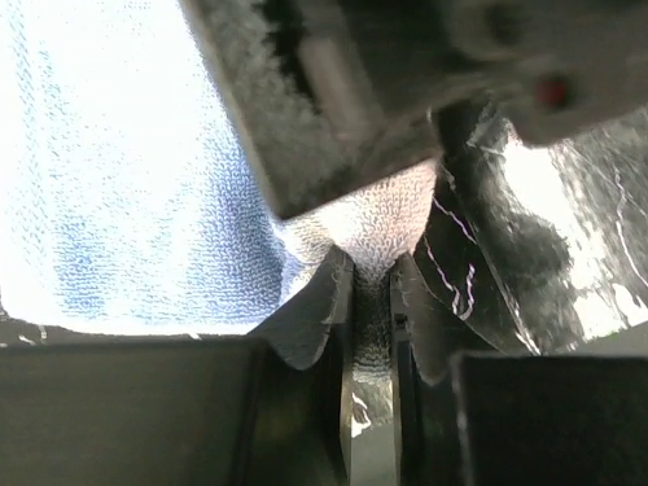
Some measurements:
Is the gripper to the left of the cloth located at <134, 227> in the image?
No.

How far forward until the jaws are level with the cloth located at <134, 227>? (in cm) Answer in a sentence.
In the pointing direction, the distance still to close between the jaws and the cloth located at <134, 227> is 1.2cm.

